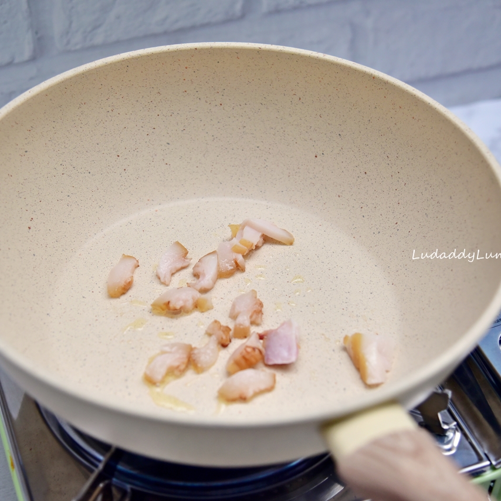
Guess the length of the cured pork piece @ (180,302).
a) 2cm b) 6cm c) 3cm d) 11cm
c
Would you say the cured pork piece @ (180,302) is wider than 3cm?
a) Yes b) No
b
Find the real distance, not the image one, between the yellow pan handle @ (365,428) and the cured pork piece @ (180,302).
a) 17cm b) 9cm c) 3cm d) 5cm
a
